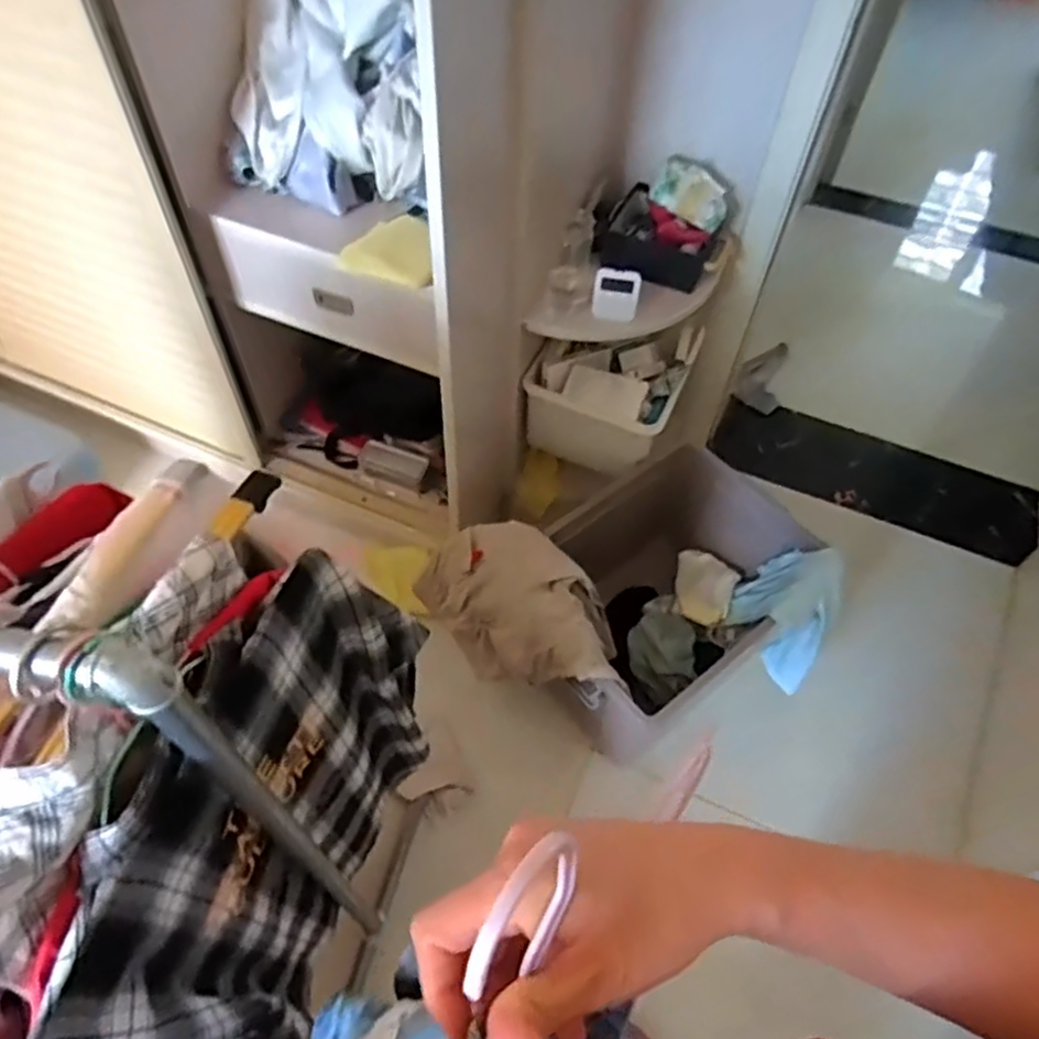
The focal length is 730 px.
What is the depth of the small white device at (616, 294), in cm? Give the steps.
Endpoints: (620, 270), (611, 321)
True span: about 8.6 cm
Span in pixels = sqrt((620 - 611)^2 + (321 - 270)^2) = 52 px
Depth = focal length * true span / span in pixels = 730 * 8.6 / 52 = 120.7 cm
